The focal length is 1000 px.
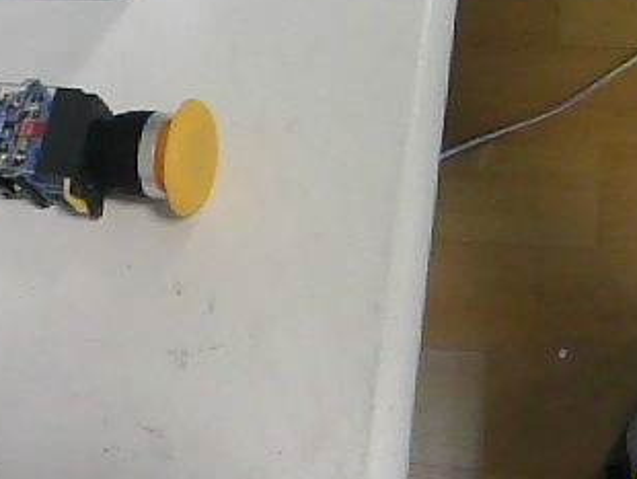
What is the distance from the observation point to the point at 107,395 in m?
0.30

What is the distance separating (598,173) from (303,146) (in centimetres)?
81.7

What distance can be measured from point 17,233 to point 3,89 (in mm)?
46

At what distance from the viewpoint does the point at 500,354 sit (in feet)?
3.41

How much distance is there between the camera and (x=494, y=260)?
1.06 metres

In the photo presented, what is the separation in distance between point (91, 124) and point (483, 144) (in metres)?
0.83

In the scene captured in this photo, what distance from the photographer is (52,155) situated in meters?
0.30

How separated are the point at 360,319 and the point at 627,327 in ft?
2.62

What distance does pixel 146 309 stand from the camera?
30.6 cm

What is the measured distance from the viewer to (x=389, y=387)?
29.0 cm

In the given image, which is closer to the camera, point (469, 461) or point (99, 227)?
point (99, 227)

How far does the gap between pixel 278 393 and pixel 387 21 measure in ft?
0.42

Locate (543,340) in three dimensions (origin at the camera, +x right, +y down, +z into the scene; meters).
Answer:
(0.225, 0.102, 1.039)

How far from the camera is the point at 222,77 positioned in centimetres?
33.1

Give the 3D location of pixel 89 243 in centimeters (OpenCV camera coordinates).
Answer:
(-7.3, 0.1, 31.6)

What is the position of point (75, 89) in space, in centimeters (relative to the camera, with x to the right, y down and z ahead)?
(-7.5, -4.6, 30.5)

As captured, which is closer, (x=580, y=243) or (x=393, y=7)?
(x=393, y=7)

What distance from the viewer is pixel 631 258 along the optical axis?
41.49 inches

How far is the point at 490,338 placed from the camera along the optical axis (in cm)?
104.3

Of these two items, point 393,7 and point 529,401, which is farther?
point 529,401

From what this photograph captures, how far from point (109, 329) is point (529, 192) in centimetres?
83.1
